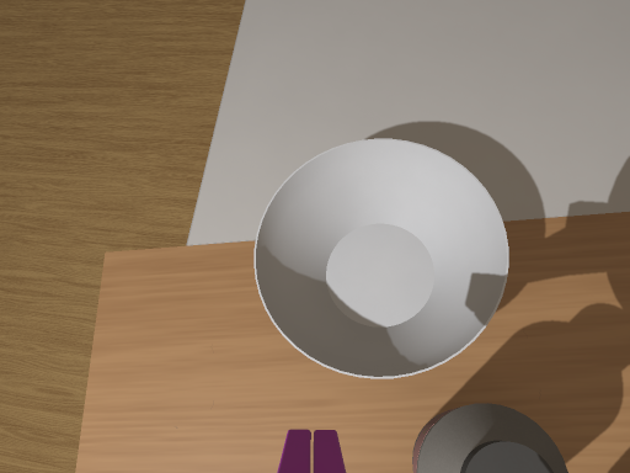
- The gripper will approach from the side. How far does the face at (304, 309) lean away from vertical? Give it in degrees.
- 37 deg
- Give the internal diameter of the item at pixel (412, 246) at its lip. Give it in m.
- 0.13 m
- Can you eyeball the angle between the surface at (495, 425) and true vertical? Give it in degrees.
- 34 deg
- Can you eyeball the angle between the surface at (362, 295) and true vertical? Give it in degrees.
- 90 deg
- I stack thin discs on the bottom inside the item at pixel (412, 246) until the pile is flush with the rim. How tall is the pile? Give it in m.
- 0.05 m
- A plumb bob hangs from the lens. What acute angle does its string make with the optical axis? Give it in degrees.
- 22 deg
